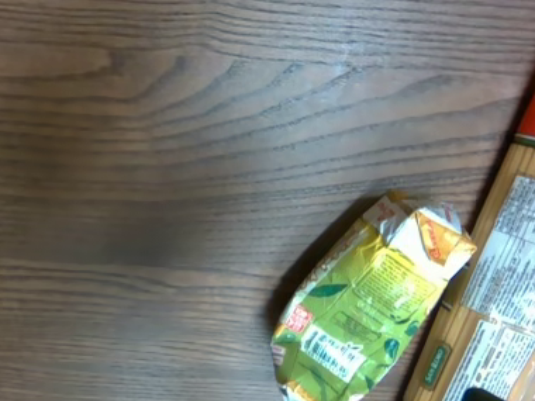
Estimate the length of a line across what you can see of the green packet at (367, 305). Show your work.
Physical span ≈ 6.3 cm
Endpoints: (318, 265), (409, 339)
Span in the image = √((409 - 318)² + (339 - 265)²) = 117 px
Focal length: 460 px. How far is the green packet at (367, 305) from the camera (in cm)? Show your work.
Distance from the camera = focal length × physical span / span in the image = 460 × 6.3 / 117 = 24.8 cm
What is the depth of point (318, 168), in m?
0.266
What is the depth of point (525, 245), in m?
0.247
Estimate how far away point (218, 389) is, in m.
0.316
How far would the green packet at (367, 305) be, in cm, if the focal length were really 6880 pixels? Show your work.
Distance from the camera = focal length × physical span / span in the image = 6880 × 6.3 / 117 = 370.5 cm
